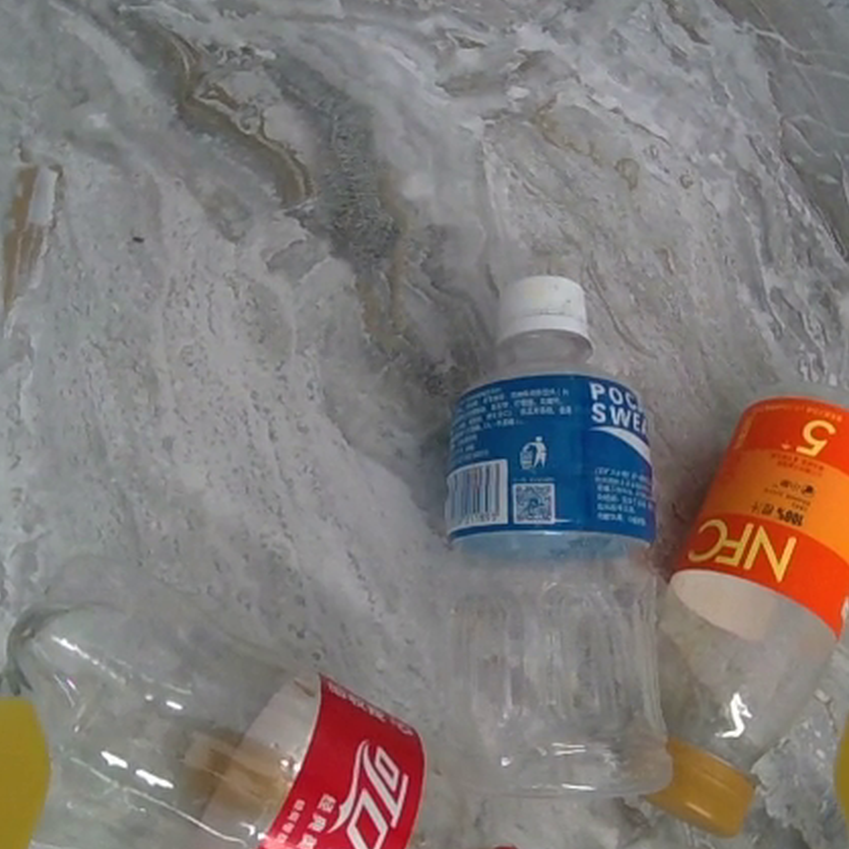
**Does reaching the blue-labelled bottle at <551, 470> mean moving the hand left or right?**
Right

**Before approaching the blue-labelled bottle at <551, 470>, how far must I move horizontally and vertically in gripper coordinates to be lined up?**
Right 0.032m, down 0.033m

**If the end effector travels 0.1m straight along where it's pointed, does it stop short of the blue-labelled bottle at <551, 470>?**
Yes

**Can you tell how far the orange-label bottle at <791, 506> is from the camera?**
0.270m

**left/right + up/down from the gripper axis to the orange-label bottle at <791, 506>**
Right 0.120m, down 0.063m

